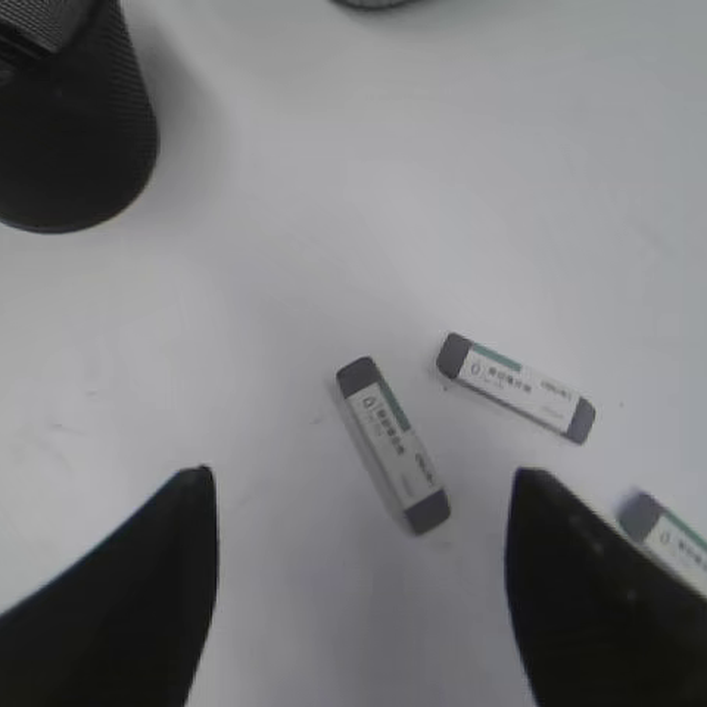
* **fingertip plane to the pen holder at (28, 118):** 12 cm
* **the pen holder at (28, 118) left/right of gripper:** left
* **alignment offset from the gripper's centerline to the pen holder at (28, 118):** left: 9 cm / up: 6 cm
